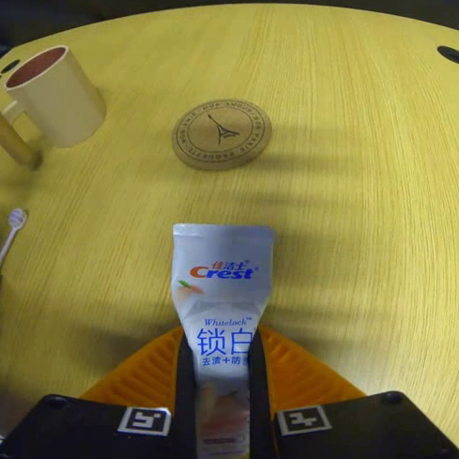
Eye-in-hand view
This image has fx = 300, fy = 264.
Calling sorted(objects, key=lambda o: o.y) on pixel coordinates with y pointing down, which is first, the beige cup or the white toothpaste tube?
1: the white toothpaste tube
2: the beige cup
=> 2
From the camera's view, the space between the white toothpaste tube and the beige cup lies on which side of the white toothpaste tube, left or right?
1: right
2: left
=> 2
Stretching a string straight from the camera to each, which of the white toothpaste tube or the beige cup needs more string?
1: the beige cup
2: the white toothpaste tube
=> 1
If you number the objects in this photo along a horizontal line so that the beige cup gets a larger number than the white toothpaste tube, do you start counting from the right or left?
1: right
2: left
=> 1
